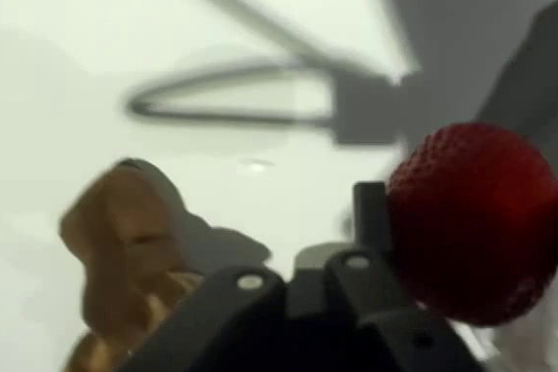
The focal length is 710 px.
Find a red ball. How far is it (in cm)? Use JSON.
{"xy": [475, 195], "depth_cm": 15.1}
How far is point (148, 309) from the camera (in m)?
0.273
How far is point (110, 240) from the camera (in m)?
0.289
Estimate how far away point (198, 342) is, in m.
0.102
